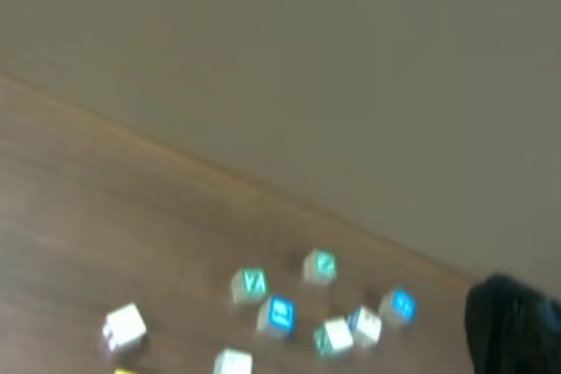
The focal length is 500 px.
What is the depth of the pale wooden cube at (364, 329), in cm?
56.6
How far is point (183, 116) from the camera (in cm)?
64.0
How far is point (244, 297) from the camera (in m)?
0.558
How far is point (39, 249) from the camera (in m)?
0.522
